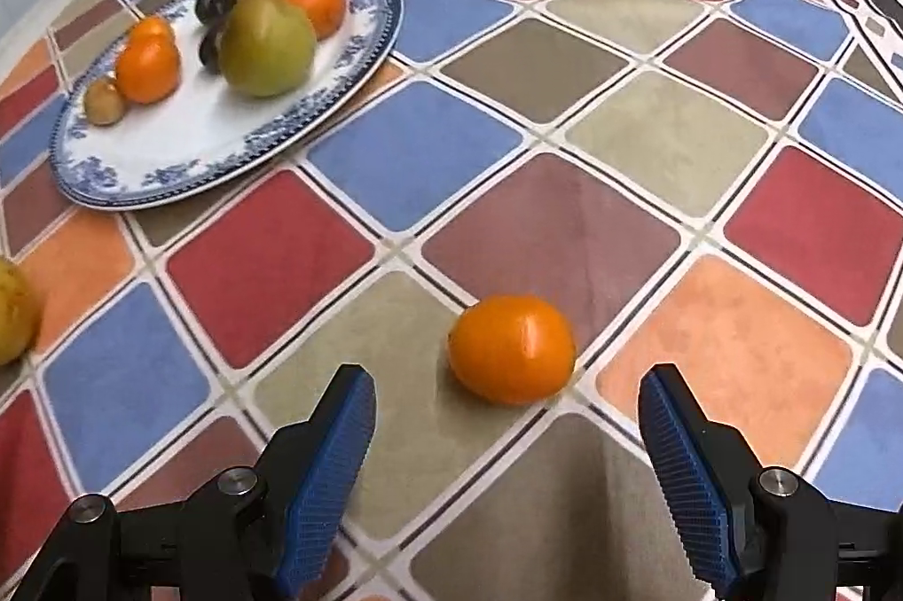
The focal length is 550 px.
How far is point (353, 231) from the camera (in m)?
0.197
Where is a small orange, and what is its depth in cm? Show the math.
Position in the image: (510, 347)
Edges: (448, 350), (575, 350)
Span in pixels = 575 − 448 = 127 px
Physical span ≈ 3.4 cm
Depth = focal length × physical span ÷ span in pixels = 550 × 3.4 ÷ 127 = 14.7 cm
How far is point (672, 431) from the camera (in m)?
0.095
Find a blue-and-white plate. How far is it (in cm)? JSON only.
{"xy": [205, 135], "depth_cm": 23.3}
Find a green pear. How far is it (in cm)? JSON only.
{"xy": [269, 39], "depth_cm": 21.5}
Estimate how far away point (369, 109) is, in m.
0.237
